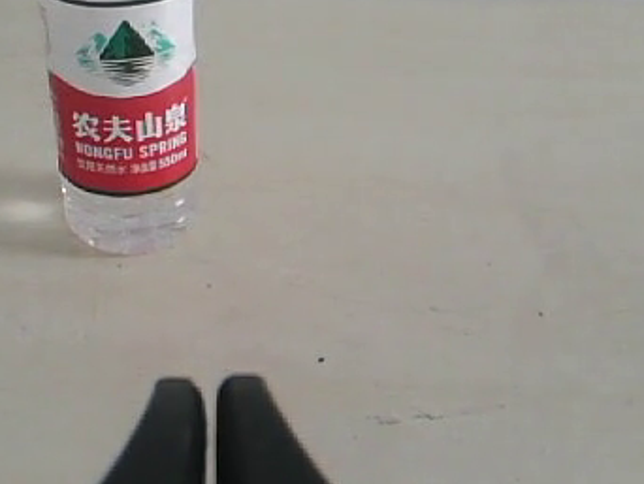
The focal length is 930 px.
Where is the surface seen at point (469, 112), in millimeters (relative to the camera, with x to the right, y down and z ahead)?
(84, -75, 540)

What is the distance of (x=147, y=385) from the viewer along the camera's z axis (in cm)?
35.6

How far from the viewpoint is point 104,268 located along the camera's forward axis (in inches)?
16.06

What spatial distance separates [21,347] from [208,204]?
0.123 meters

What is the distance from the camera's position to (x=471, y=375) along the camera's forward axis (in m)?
0.373

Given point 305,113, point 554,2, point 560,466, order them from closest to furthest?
point 560,466 → point 305,113 → point 554,2

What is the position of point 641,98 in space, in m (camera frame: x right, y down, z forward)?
(0.183, -0.084, 0.561)

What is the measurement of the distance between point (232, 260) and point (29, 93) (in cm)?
19.5

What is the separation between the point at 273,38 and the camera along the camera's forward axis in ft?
1.977

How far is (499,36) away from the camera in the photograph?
622 mm

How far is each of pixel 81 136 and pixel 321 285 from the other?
0.399 feet

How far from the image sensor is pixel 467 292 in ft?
1.355

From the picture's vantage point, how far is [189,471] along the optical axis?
0.301 feet

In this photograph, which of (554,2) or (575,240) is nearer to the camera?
(575,240)

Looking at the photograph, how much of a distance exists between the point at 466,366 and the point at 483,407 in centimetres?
2.1

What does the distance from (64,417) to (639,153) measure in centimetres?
33.3

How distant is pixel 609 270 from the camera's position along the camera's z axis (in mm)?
433

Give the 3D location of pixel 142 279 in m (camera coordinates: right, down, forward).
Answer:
(-0.079, 0.017, 0.404)

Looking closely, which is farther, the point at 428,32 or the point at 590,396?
the point at 428,32

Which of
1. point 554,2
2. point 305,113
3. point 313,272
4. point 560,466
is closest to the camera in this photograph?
point 560,466

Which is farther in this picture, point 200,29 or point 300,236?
point 200,29

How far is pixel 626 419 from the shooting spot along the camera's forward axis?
363 millimetres

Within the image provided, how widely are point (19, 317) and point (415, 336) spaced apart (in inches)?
6.47
